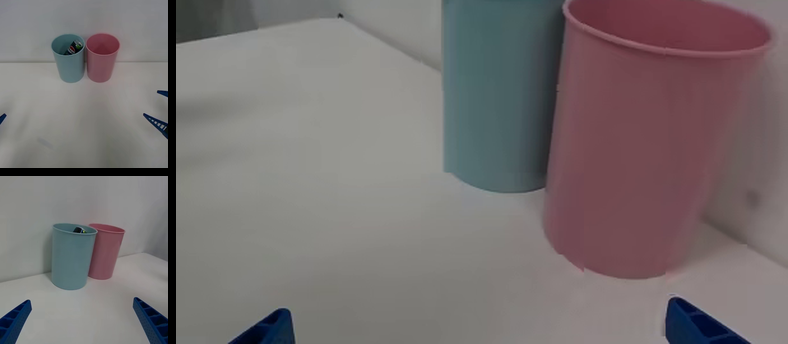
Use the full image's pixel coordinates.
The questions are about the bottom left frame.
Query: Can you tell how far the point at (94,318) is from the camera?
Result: That's 38.5 cm.
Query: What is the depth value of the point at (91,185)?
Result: Roughly 58.4 cm from the viewpoint.
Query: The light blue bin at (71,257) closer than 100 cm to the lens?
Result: yes
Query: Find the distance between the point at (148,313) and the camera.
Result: Somewhere near 12.4 cm.
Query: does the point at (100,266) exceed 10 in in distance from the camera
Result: yes
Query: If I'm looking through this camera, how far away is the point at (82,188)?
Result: Approximately 56.4 cm.
